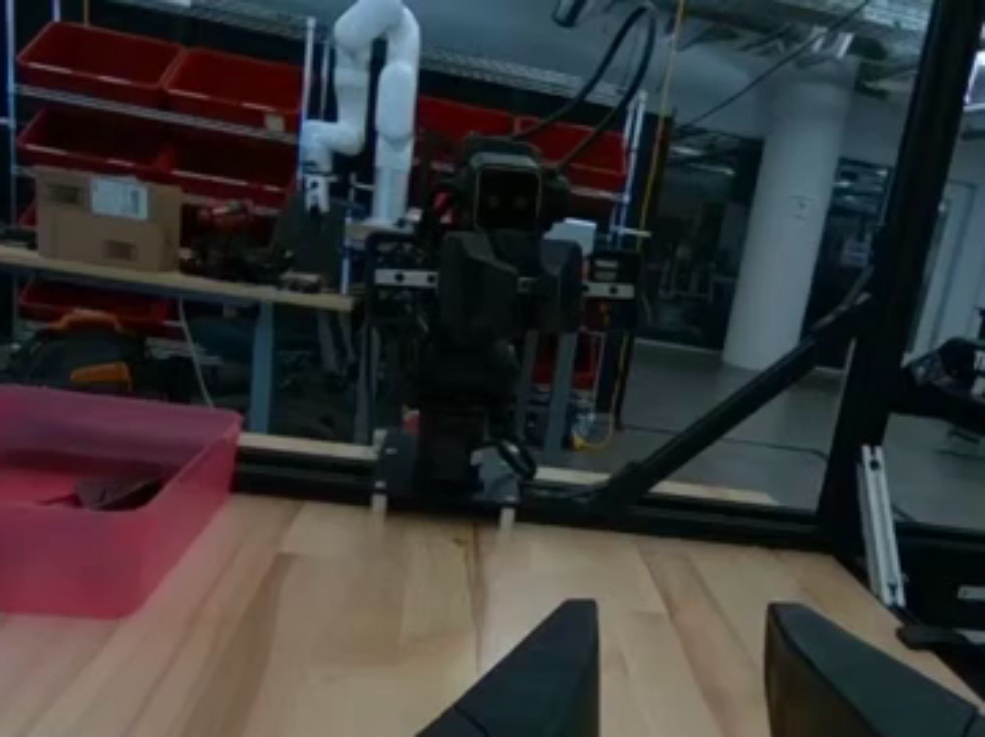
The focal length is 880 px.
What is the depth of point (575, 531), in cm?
76.5
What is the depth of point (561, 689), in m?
0.08
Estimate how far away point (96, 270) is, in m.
2.39
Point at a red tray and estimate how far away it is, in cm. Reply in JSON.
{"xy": [80, 58], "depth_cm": 354.4}
